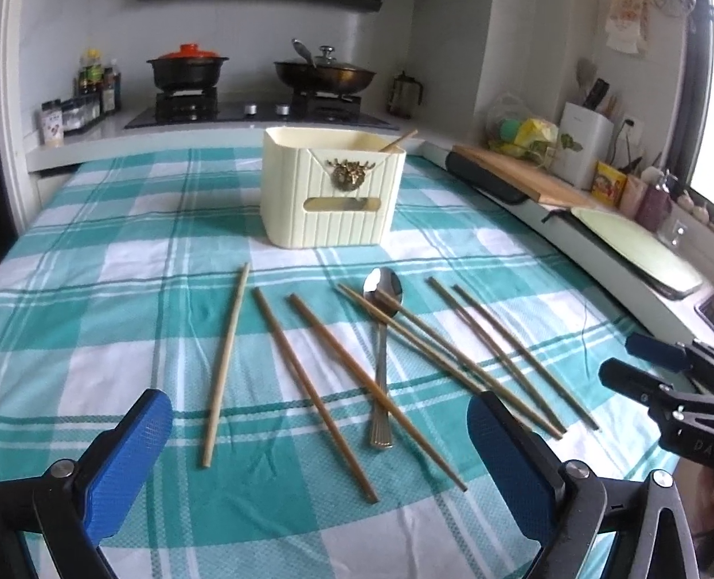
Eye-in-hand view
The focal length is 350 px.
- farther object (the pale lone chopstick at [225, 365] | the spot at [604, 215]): the spot at [604, 215]
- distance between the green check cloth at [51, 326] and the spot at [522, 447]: 36.7 centimetres
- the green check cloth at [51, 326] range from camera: 24.1 centimetres
